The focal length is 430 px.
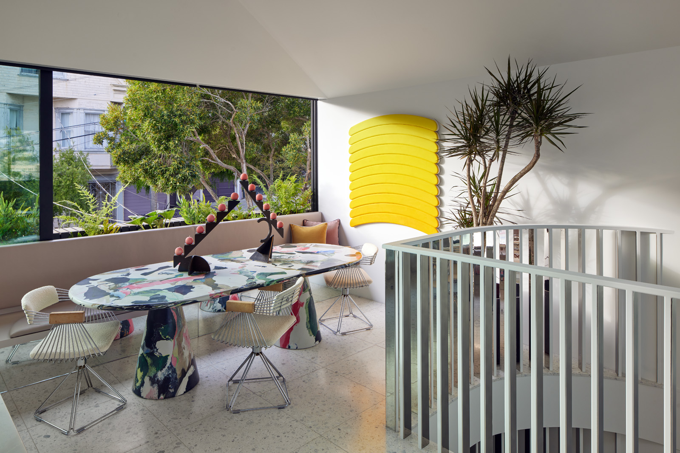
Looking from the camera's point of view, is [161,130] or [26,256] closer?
[26,256]

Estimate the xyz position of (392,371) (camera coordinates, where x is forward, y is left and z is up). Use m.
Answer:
(2.52, -0.30, -0.84)

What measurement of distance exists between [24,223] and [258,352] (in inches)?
102

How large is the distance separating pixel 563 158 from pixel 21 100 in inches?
192

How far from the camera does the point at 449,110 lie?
183 inches

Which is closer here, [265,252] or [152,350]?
[152,350]

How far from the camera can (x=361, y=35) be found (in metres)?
4.37

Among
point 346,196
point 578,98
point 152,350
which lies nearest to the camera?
point 152,350

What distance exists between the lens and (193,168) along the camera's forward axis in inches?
311

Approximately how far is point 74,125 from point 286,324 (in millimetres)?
4473

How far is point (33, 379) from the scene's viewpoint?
11.2 feet

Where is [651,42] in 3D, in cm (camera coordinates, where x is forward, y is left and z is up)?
(326, -234, 138)

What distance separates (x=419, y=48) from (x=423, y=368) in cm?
318

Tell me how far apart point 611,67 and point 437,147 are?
175 centimetres

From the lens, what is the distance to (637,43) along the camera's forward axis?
3.31 m

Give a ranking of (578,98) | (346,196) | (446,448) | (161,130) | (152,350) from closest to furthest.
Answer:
(446,448) → (152,350) → (578,98) → (346,196) → (161,130)

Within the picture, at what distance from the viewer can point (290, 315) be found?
3756 millimetres

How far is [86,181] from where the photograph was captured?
5.79 meters

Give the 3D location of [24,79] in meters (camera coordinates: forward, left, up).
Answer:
(3.89, 2.82, 1.32)

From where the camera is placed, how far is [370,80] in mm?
5125

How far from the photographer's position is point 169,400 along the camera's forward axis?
312 centimetres

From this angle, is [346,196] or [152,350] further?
[346,196]

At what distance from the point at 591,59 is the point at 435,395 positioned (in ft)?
9.89
